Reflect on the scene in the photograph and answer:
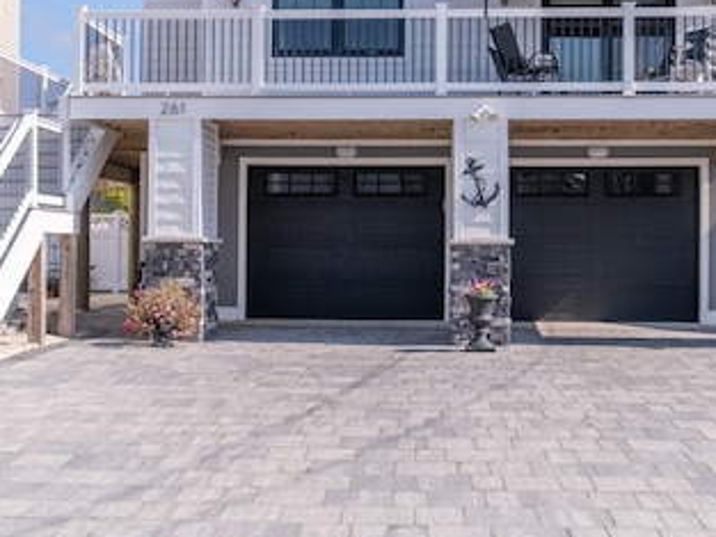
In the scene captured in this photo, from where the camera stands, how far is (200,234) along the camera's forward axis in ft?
32.8

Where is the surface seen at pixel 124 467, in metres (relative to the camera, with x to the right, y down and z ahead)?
(-1.37, 1.16, 4.88)

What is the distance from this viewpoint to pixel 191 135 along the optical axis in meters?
10.00

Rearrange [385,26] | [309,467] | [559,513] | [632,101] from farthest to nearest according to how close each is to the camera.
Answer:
[385,26] > [632,101] > [309,467] > [559,513]

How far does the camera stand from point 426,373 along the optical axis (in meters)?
8.03

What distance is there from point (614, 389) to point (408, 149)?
609cm

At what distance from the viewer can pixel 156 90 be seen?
10.1 m

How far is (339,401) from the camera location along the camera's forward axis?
671 cm

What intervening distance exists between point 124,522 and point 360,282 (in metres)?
8.63

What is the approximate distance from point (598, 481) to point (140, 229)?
35.7 feet

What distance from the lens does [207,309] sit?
10.2 m

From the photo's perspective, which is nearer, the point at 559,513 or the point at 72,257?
the point at 559,513

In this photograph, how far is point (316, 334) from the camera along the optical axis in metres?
10.9

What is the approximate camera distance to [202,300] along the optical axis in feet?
33.0

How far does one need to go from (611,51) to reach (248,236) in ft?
19.2

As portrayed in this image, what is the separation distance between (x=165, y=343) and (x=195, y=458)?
4.76 meters

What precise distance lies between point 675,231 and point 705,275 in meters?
0.77

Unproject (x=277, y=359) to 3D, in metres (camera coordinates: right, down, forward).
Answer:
(-0.85, 0.96, 8.77)

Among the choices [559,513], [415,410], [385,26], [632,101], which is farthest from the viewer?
[385,26]

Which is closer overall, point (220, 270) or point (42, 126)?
point (42, 126)

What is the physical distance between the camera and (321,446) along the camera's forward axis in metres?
5.34

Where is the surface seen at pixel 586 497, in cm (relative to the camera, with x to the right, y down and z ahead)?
(121, 121, 440)

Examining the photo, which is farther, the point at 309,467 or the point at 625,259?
the point at 625,259
